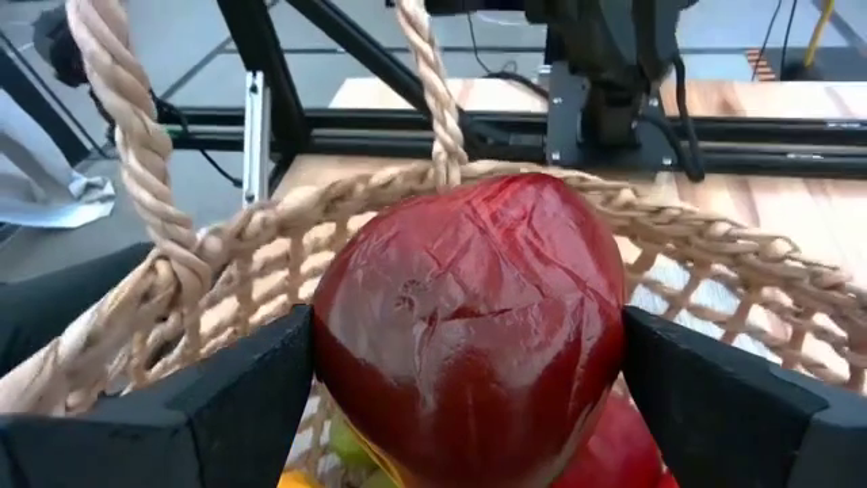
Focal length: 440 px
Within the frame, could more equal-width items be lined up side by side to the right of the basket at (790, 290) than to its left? no
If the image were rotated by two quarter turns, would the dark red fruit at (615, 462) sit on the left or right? left
